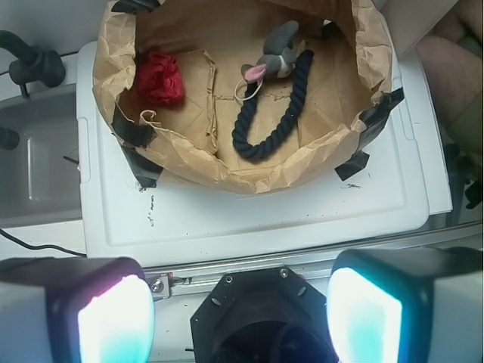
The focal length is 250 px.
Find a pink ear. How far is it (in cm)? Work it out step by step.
Location: (254, 73)
Edges: (244, 79), (266, 68)
Size in the image = √((266 − 244)² + (79 − 68)²) = 25 px
Actual size ≈ 2.8 cm
Depth = focal length × actual size ÷ size in the image = 250 × 2.8 ÷ 25 = 28.0 cm
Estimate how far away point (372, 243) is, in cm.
28.9
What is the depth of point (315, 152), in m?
0.17
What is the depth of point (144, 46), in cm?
28.8
